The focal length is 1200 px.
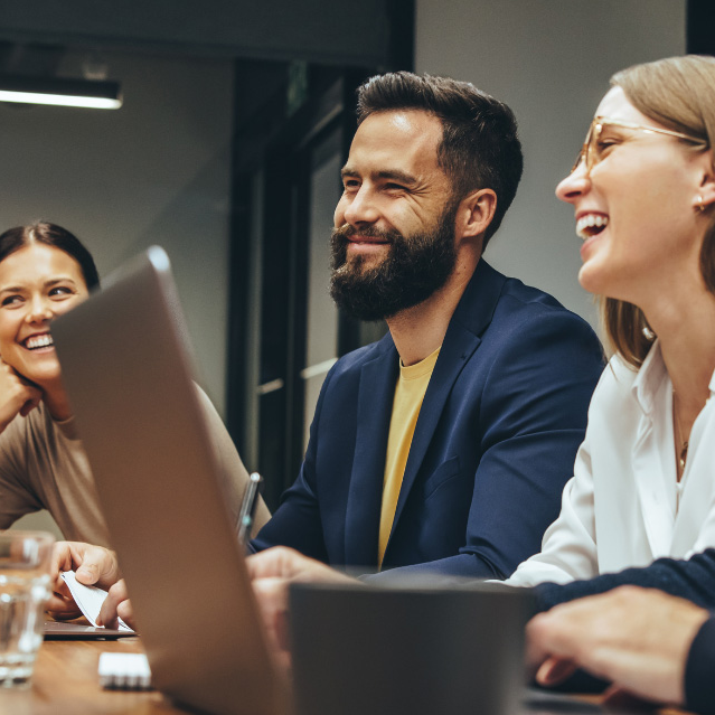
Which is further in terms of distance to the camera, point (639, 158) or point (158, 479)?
point (639, 158)

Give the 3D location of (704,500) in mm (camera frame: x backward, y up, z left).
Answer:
(-1309, -154, -370)

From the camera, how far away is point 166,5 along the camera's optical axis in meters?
4.00

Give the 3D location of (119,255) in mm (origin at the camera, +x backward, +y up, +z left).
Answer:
(-3905, 333, 778)

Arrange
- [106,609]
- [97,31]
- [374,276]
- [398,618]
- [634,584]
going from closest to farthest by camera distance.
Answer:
[398,618] < [634,584] < [106,609] < [374,276] < [97,31]

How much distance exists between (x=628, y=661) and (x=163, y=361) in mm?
375

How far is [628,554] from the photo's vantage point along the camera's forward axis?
56.1 inches

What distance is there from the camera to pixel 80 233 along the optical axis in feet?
12.8

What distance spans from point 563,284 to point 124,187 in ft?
5.06

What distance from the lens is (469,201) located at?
2.35 m

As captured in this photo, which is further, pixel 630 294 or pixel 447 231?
pixel 447 231

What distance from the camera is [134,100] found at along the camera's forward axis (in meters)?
4.04

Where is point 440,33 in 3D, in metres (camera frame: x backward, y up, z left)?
(-4.28, 1.13, -0.29)

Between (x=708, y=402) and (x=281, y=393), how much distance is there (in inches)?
113

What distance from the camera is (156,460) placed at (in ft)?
2.23

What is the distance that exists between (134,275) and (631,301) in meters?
1.00

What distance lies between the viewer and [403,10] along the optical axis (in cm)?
422

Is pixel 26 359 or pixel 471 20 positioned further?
pixel 471 20

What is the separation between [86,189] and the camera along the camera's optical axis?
3.95 meters

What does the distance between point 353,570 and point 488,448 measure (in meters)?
0.30

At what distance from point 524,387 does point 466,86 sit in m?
0.78

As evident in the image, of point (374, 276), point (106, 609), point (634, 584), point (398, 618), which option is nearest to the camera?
point (398, 618)

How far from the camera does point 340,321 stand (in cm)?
413
